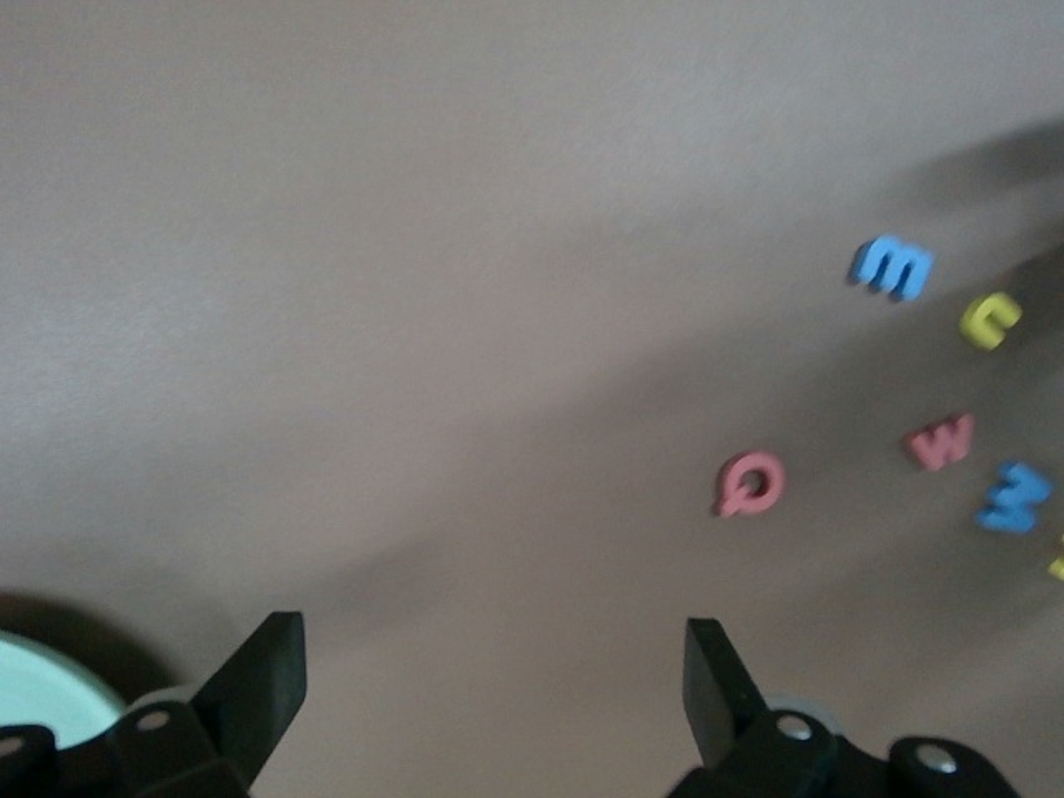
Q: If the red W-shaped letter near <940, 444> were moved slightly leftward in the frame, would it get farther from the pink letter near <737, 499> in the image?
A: No.
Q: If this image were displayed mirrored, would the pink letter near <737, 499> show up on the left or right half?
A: Left.
